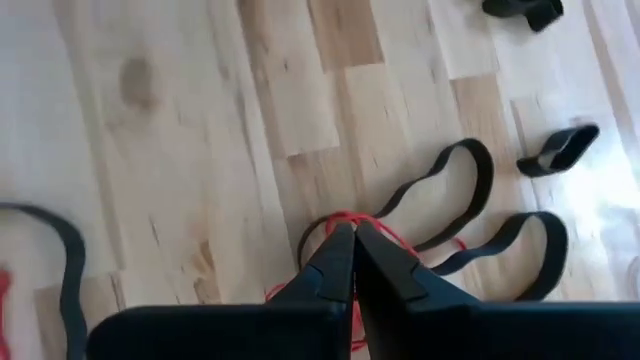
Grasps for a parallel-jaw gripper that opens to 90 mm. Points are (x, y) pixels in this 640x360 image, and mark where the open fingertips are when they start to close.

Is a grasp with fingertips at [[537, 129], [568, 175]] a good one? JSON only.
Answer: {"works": true}

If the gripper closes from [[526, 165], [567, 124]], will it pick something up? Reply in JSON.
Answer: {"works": false, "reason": "too_narrow"}

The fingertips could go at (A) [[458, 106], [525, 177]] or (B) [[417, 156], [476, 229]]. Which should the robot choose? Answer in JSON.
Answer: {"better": "B", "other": "misses"}

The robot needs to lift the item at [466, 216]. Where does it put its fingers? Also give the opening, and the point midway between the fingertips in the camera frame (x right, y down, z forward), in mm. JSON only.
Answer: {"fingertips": [[410, 159], [471, 236]], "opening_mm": 64, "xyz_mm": [74, 12, 209]}

